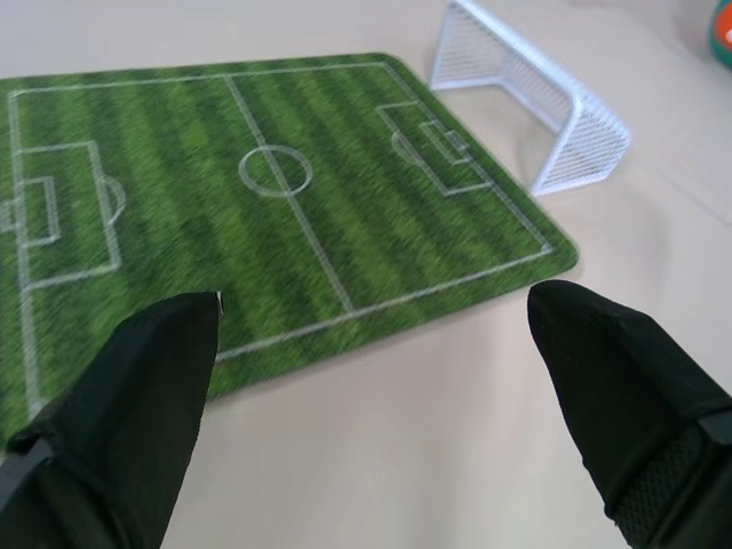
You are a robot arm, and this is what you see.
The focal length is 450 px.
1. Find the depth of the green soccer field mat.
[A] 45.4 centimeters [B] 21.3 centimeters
[B]
